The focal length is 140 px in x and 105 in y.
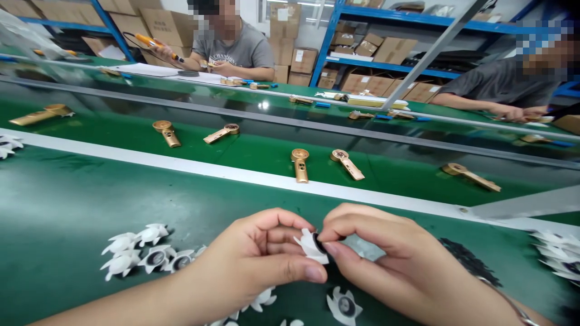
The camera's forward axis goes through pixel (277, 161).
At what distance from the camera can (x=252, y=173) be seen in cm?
31.2

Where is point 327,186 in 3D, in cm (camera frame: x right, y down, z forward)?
(10.6, 7.0, 29.7)

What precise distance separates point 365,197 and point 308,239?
209 millimetres

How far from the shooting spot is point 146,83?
75.4cm

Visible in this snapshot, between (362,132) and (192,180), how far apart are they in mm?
628

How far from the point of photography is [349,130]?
56.7 centimetres

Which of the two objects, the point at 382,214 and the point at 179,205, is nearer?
the point at 382,214

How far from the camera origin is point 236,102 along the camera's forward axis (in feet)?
3.97

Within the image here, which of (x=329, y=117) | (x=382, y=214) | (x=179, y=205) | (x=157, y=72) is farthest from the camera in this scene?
(x=329, y=117)

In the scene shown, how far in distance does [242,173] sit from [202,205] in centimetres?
10.9

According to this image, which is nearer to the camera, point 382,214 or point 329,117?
point 382,214

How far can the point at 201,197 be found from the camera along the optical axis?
263 mm

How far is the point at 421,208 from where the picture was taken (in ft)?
0.88

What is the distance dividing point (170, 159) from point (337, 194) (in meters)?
0.38

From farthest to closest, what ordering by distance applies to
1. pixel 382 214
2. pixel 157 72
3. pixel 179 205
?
pixel 157 72, pixel 179 205, pixel 382 214

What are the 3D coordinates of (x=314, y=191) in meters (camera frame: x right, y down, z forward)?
(0.075, 0.080, 0.286)

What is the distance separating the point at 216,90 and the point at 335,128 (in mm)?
773

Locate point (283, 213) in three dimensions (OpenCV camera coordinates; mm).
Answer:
(6, 71, 146)

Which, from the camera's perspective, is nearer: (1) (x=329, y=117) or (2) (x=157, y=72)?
(2) (x=157, y=72)

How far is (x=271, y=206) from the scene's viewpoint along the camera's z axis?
0.866 feet

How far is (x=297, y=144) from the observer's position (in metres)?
0.44

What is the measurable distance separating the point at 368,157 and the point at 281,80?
6.892 feet

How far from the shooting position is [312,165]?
0.38 m
